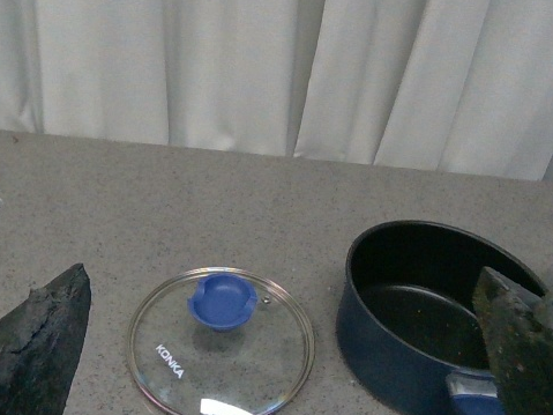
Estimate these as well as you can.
Measured only along the gripper's pointing direction, how far away from the fingertips is the lid knob? Use cm. Number only.
22.3
In the wrist view, how should the gripper be shifted to sit in line with the lid knob? Use cm. Number only. Use signs: + is right and up.
-2.2, -21.6
Say the depth of the pot at [410, 261]. Use cm. Number only.
47.3
Is the pot at [410, 261] on the gripper's right or left side?
right
